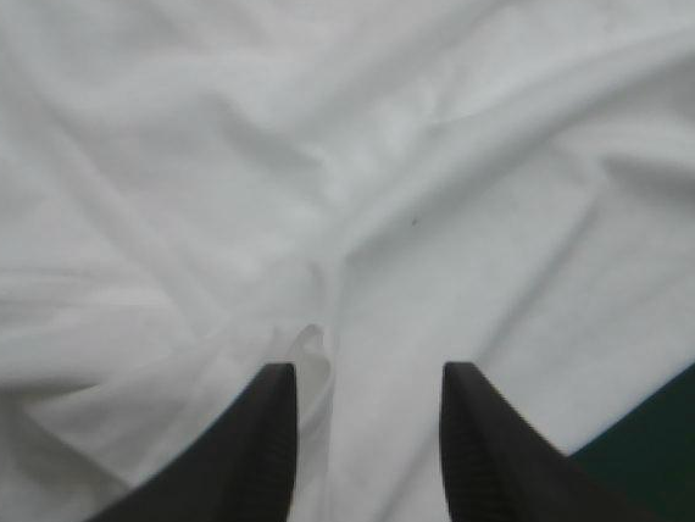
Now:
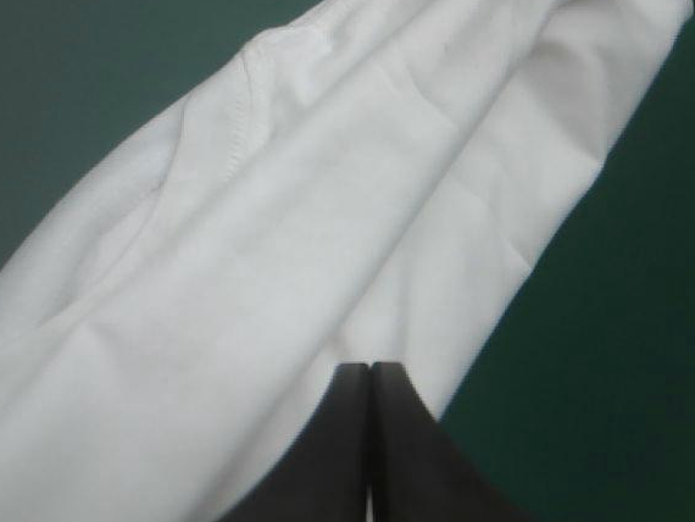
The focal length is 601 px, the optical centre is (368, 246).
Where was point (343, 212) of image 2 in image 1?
[599, 59]
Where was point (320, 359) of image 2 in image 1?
[546, 167]
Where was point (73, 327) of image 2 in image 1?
[398, 82]
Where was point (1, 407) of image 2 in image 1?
[348, 117]
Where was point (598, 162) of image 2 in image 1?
out of view
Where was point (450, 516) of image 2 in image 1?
on the gripper
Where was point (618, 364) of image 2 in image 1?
out of view
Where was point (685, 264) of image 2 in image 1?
out of view
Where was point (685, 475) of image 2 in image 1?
out of view
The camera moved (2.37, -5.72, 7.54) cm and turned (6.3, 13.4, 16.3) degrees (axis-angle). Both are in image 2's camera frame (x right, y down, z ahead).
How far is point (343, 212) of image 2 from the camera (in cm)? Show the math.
In image 1: (599, 59)
Lens distortion: small
Without the rotation = (599, 59) rotated by (-6.3, -13.4, -16.3) degrees = (399, 103)
Parallax in y = 103 − 212 = -109 px
Pixels from centre = 103 − 246 = -143 px
Depth = (focal length × move down − pixels from centre × move ahead) / parallax = (601 × (-5.72) − (-143) × 7.54) / (-109) = (-3437.72 − (-1078.22)) / (-109) = -2359.5 / (-109) = 21.6 cm
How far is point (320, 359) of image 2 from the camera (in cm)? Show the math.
In image 1: (546, 167)
Lens distortion: small
Without the rotation = (546, 167) rotated by (-6.3, -13.4, -16.3) degrees = (383, 209)
Parallax in y = 209 − 359 = -150 px
Pixels from centre = 209 − 246 = -37 px
Depth = (focal length × move down − pixels from centre × move ahead) / parallax = (601 × (-5.72) − (-37) × 7.54) / (-150) = (-3437.72 − (-278.98)) / (-150) = -3158.74 / (-150) = 21.1 cm
